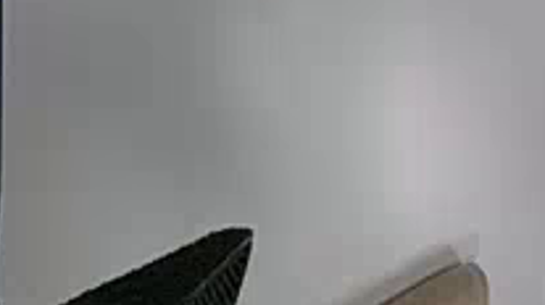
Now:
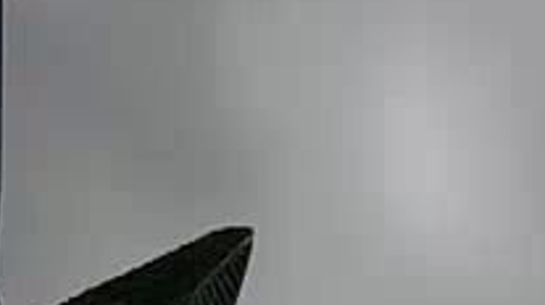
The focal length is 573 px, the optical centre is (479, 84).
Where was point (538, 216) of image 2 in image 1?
[520, 207]
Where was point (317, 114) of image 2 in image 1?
[303, 95]
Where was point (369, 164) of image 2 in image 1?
[353, 147]
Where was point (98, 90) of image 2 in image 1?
[92, 62]
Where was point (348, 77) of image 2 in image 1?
[335, 61]
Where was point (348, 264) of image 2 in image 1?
[330, 243]
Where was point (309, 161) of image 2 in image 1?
[294, 141]
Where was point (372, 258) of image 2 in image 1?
[354, 239]
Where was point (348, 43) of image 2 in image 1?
[335, 28]
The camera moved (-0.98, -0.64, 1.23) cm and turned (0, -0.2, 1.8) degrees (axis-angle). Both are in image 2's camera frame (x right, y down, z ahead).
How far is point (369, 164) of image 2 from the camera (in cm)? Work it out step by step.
Same point in image 1: (353, 147)
Lens distortion: small
Without the rotation = (353, 147) rotated by (0, 0.2, -1.8) degrees = (357, 151)
Shift in y = 151 - 164 = -13 px
Pixels from centre = 151 - 84 = 67 px
Depth = (focal length * move down - pixels from centre * move ahead) / shift = (573 * (-0.64) - 67 * 1.23) / (-13) = (-366.72 - 82.41) / (-13) = -449.13 / (-13) = 34.5 cm
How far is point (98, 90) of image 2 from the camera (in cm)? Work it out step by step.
Same point in image 1: (92, 62)
Lens distortion: small
Without the rotation = (92, 62) rotated by (0, 0.2, -1.8) degrees = (94, 74)
Shift in y = 74 - 90 = -16 px
Pixels from centre = 74 - 84 = -10 px
Depth = (focal length * move down - pixels from centre * move ahead) / shift = (573 * (-0.64) - (-10) * 1.23) / (-16) = (-366.72 - (-12.3)) / (-16) = -354.42 / (-16) = 22.2 cm
